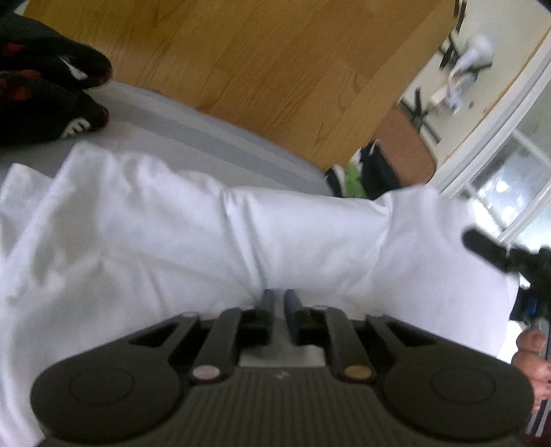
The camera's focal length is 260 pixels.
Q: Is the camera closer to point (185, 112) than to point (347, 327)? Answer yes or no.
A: No.
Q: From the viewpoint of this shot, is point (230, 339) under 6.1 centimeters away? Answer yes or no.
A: No.
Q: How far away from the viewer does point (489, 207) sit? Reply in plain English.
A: About 58.7 centimeters from the camera.
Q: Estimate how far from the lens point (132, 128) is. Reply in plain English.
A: I'd say 20.9 centimeters.
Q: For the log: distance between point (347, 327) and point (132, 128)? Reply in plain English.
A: About 25.1 centimeters, straight-line.
